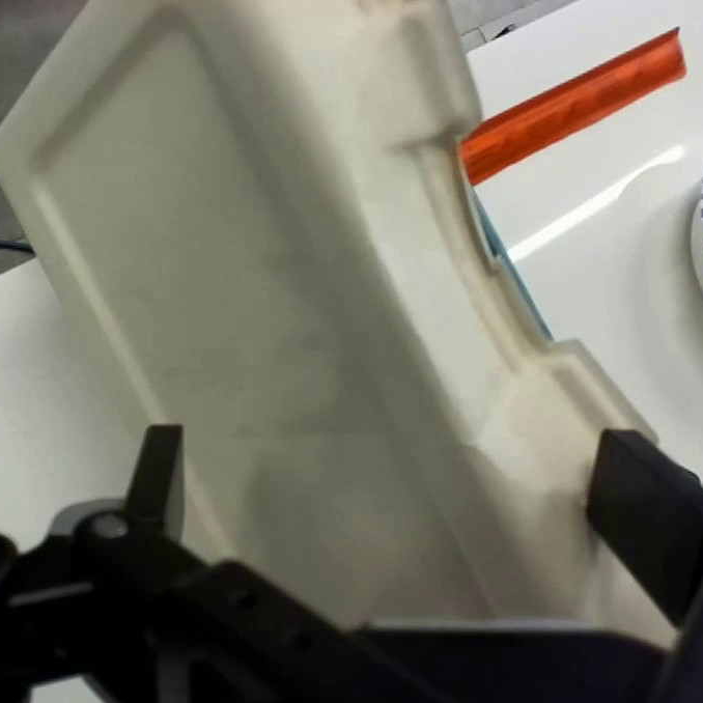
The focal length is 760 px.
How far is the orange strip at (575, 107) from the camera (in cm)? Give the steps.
Real size ≈ 2.8 cm
Opposite edges: (563, 83), (586, 128)
Size in the image = √((586 − 563)² + (128 − 83)²) = 51 px
Depth = focal length × real size / size in the image = 760 × 2.8 / 51 = 41.7 cm
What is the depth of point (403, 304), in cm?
14.9
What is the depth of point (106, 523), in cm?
11.5
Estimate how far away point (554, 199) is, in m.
0.407
